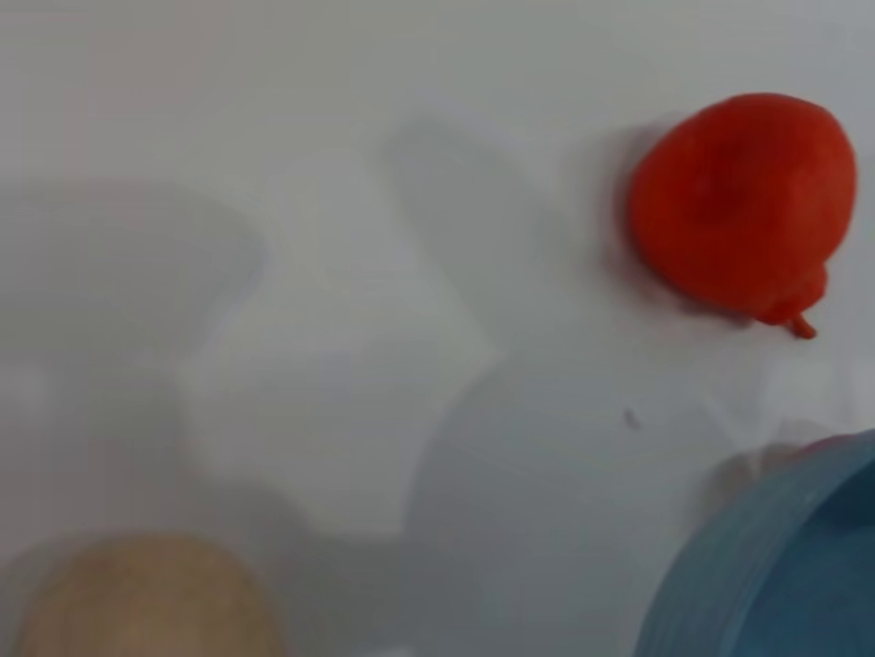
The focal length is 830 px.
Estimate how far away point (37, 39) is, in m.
0.25
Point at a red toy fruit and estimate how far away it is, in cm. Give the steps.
Pixel: (741, 204)
Edge pixels: (634, 168), (845, 231)
Span in pixels = √((845 − 634)² + (231 − 168)²) = 220 px
Physical span ≈ 7.7 cm
Depth = focal length × physical span / span in pixels = 830 × 7.7 / 220 = 29.1 cm
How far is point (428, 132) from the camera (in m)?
0.30
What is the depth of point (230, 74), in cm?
27.6
